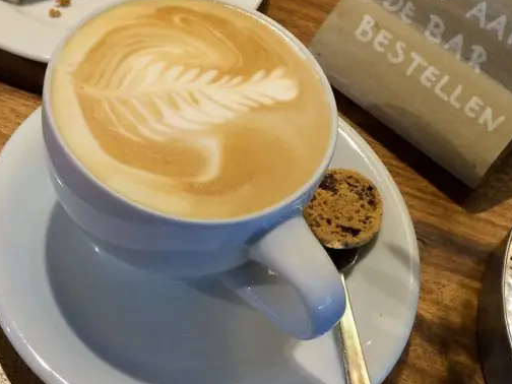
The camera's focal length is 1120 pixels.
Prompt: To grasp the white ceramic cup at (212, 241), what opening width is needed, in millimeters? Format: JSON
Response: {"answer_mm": 99}

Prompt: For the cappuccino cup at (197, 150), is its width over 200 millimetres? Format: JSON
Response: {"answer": false}

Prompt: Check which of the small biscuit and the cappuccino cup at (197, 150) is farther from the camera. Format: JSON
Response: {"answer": "small biscuit"}

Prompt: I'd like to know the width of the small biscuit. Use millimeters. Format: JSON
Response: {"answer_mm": 29}

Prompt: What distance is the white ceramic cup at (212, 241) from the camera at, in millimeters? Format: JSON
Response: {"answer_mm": 335}

